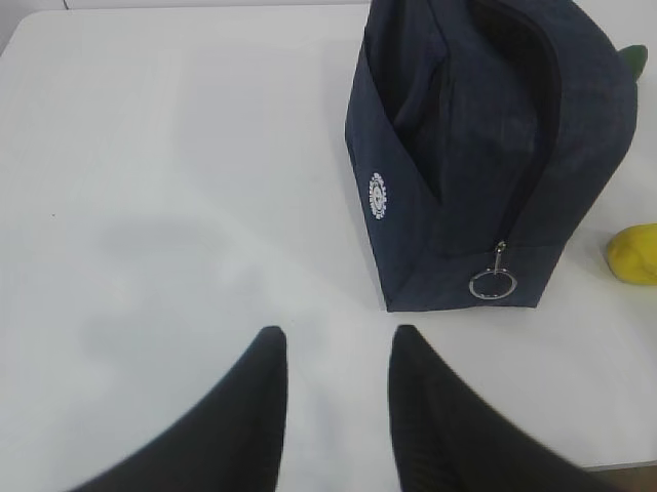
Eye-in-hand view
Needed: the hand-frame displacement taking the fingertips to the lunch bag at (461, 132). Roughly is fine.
right: 6 cm / up: 3 cm / forward: 16 cm

